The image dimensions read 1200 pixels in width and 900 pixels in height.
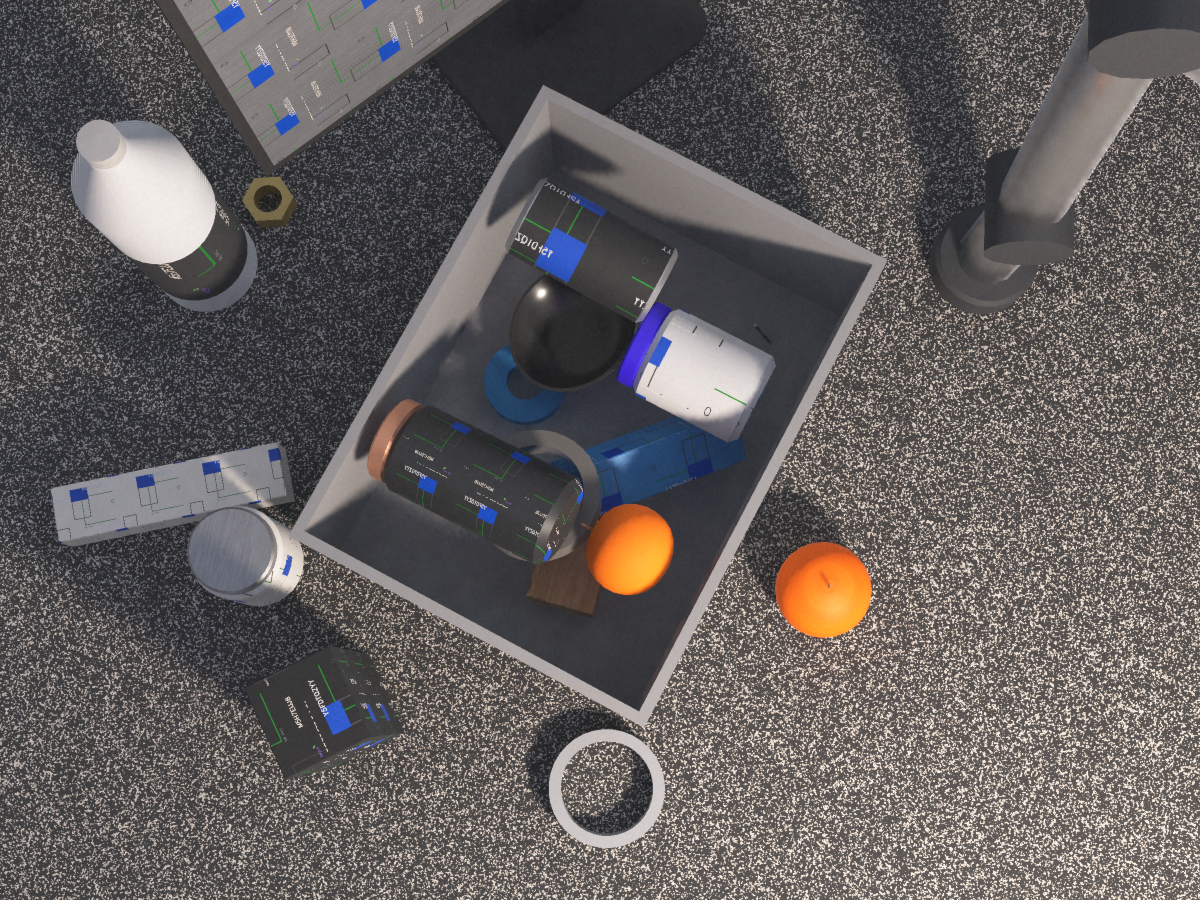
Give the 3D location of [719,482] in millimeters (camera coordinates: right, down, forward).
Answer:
(102, 28, 1381)

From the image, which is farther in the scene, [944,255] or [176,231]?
[944,255]

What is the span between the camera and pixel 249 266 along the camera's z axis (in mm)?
1388

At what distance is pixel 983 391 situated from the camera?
139.6 centimetres

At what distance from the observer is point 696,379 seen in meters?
1.26

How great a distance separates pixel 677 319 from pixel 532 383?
17.8 cm

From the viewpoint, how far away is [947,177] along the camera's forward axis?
4.679 ft

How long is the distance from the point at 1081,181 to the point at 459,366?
0.55 m

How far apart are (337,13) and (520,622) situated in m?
0.52

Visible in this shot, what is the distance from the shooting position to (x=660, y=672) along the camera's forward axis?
119.1 cm

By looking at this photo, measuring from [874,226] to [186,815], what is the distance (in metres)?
0.77

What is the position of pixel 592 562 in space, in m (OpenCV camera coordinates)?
(-0.006, 0.086, 1.232)

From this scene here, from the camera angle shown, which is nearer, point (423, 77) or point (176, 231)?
point (176, 231)

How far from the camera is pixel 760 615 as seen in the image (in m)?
1.37

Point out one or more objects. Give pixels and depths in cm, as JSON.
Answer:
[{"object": "jar", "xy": [244, 556], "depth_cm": 125.8}]

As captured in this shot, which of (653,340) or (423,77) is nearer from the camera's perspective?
(653,340)

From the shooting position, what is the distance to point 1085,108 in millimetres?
983

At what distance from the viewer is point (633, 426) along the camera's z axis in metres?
1.39
